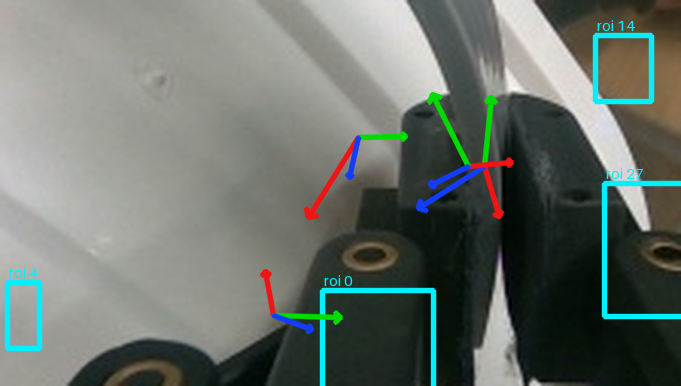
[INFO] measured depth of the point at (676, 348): 0.058 meters
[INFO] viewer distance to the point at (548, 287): 0.079 meters
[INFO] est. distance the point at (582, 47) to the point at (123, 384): 0.377 meters
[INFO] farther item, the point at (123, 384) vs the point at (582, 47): the point at (582, 47)
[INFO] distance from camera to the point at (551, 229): 0.076 meters
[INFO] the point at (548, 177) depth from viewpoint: 0.081 meters
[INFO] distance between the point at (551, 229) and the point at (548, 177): 0.008 meters
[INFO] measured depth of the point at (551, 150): 0.087 meters
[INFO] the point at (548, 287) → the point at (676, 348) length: 0.021 meters
